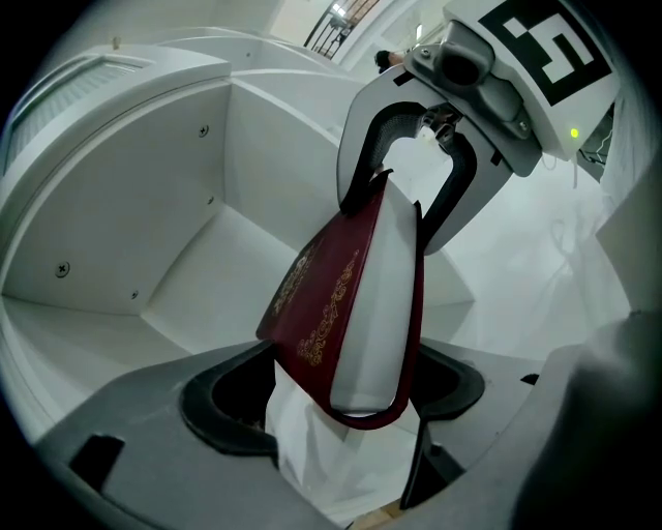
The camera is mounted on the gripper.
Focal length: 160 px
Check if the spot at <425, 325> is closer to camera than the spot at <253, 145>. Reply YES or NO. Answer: NO
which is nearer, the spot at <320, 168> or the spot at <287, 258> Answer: It's the spot at <320, 168>.
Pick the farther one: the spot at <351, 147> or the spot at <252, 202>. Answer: It's the spot at <252, 202>.
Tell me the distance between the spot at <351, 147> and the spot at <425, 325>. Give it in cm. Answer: Estimated: 34.9 cm.
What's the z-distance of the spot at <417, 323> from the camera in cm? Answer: 7.7 cm, roughly.
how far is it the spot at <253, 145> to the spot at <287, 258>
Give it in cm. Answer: The distance is about 20.8 cm.
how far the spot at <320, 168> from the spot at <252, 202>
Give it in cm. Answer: My estimate is 14.7 cm.
